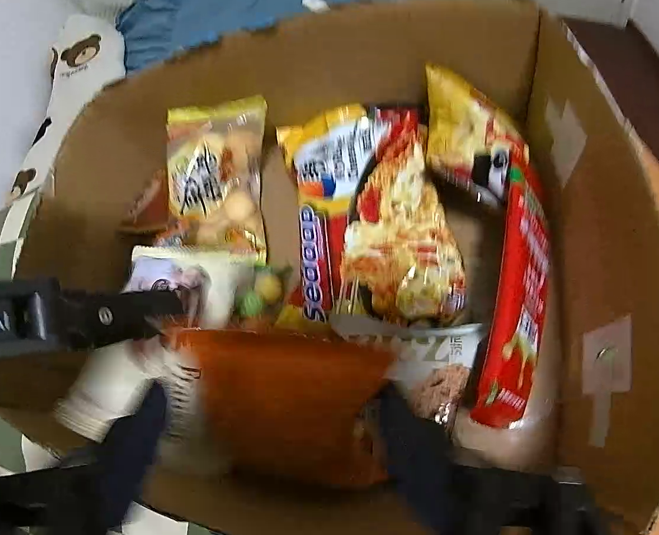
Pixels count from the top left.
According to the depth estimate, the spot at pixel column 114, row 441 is 6.2 cm from the camera.
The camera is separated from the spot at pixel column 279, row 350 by 12.8 cm.
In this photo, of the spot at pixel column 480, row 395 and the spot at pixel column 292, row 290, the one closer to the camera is the spot at pixel column 480, row 395.
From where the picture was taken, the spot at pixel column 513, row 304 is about 14.6 cm away.
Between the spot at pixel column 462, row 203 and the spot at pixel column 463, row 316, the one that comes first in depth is the spot at pixel column 463, row 316.
